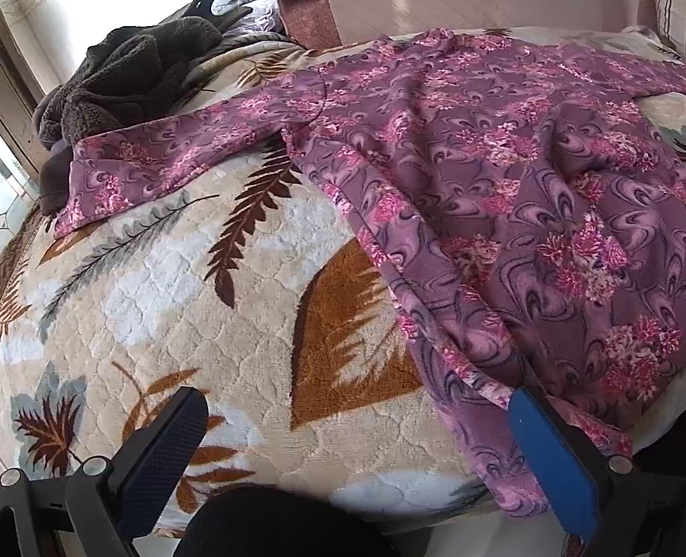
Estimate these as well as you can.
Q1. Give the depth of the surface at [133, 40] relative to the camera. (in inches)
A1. 17.7

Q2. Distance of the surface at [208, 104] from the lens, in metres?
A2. 0.465

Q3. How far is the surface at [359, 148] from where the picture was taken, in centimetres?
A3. 30.1

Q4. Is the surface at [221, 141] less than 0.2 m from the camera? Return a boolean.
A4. False

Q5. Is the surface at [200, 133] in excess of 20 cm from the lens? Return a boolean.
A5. True

